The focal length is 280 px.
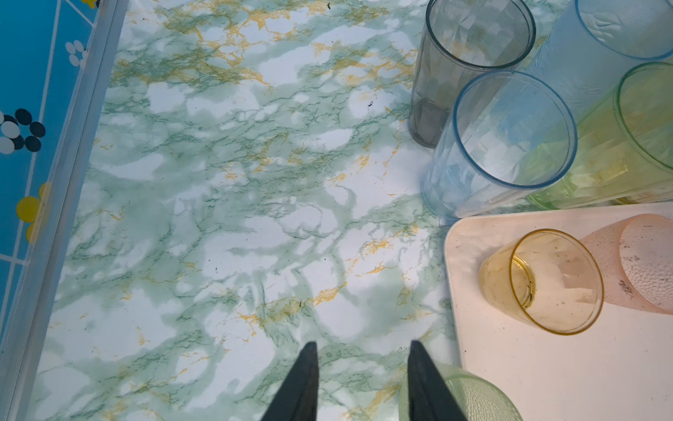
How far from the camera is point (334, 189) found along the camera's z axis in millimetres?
320

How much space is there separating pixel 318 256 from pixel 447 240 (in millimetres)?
136

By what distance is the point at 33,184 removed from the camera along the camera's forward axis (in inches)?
14.67

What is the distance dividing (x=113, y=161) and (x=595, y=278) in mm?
480

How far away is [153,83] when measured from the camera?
364 mm

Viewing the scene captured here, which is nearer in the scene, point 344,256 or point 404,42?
point 344,256

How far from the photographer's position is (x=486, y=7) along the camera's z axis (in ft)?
0.712

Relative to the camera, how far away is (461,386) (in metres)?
0.182

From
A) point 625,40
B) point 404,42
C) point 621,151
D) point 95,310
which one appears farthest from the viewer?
point 404,42

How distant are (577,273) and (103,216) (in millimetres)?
461

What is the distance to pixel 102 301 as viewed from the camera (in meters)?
0.305

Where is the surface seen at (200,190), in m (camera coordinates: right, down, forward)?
(-0.147, -0.022, 0.327)

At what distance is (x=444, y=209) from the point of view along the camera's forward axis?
267 mm

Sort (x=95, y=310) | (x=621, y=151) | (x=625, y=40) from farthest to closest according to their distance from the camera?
(x=95, y=310) → (x=625, y=40) → (x=621, y=151)

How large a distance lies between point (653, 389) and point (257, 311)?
15.07 inches

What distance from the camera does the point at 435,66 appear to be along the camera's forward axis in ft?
0.686

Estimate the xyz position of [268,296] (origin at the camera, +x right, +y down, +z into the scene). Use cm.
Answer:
(-6.6, 7.9, 29.7)

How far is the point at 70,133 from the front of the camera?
39.4 centimetres

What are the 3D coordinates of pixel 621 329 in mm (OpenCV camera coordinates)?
(285, 112, 266)

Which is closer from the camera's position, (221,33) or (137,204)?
(137,204)

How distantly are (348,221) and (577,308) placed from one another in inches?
8.36

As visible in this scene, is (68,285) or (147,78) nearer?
(68,285)

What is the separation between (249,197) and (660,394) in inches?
17.39
